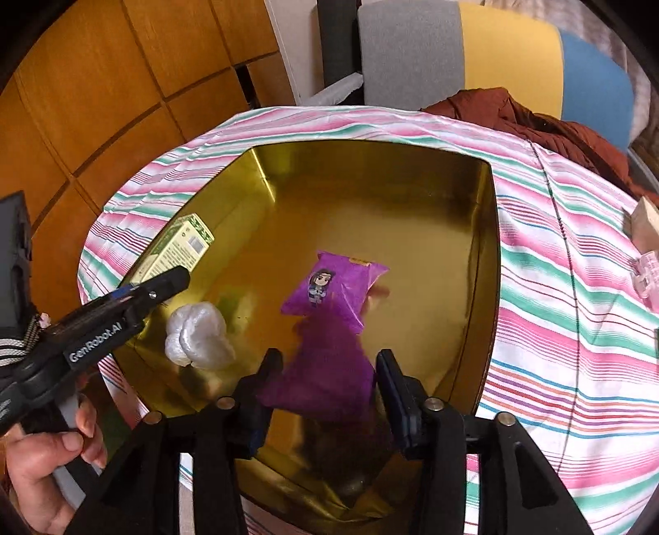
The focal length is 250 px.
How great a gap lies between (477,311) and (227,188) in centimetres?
27.6

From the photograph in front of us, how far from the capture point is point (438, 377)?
137 mm

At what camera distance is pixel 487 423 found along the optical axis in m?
0.07

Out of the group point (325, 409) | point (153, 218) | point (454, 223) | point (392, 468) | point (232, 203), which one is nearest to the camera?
point (325, 409)

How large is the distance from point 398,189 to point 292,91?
1.31 meters

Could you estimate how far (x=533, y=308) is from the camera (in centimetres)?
13.9

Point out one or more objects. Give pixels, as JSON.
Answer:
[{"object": "crinkly purple foil packet", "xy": [325, 375]}, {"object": "gold tin", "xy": [482, 246]}]

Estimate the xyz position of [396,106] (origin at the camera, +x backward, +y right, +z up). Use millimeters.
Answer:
(-724, 250, 661)

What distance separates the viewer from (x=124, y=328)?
0.09 meters

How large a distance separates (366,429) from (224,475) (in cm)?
10.2

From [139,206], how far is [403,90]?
0.89 metres

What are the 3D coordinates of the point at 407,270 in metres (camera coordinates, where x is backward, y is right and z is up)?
(-0.184, 0.060, 0.013)

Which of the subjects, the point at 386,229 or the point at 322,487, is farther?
the point at 386,229

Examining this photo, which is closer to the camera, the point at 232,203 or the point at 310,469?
the point at 310,469

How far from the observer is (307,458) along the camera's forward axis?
12.5 centimetres

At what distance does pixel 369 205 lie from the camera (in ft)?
0.76

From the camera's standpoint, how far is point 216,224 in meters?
0.27

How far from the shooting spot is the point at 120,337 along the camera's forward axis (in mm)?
88
